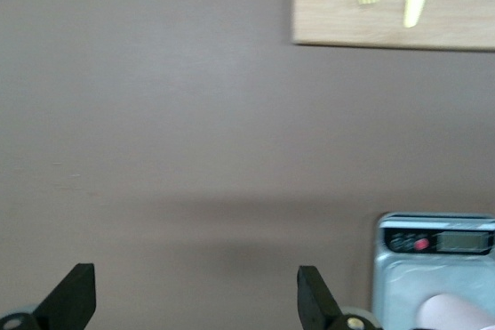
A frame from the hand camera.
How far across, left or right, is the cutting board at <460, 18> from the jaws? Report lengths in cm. Right: 29.4 cm.
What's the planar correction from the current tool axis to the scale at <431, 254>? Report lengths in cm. Right: 26.4 cm; down: 9.4 cm.
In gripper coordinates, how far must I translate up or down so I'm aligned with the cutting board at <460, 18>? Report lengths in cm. Up: 18.7 cm.
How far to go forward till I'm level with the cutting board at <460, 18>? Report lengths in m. About 0.256 m.
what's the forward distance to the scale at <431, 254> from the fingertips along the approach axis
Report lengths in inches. About 9.4 in.
